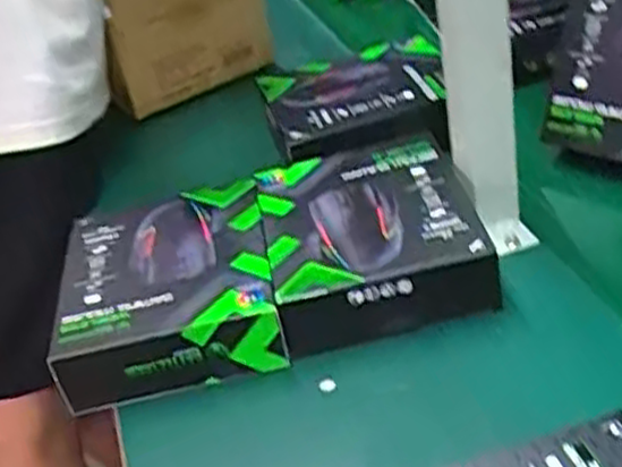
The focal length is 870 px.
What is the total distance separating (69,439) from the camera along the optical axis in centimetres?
96.9

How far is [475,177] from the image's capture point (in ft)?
2.120

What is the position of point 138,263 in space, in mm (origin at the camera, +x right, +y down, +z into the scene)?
(-126, 22, 636)

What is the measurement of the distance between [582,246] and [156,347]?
40.9cm

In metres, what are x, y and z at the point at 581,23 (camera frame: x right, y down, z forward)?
(0.226, -0.175, 0.718)

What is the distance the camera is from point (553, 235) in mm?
806

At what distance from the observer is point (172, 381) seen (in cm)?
60.3

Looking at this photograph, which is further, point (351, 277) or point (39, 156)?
point (39, 156)

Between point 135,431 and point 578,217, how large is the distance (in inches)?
17.18

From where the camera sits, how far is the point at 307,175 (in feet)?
2.348

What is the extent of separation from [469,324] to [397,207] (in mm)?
103

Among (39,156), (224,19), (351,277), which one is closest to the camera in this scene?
(351,277)

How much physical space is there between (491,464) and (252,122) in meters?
0.619

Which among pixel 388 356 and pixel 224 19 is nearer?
pixel 388 356

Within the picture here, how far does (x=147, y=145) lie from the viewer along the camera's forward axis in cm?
90.4

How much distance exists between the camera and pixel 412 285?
594 millimetres

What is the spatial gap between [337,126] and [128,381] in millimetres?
311

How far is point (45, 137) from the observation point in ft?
2.499

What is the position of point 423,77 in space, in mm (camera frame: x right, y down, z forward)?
(108, -150, 831)

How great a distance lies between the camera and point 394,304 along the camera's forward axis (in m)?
0.600

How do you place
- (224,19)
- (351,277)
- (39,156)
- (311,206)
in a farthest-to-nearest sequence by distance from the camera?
(224,19) → (39,156) → (311,206) → (351,277)

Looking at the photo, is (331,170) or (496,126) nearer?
(496,126)

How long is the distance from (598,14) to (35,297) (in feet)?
2.268
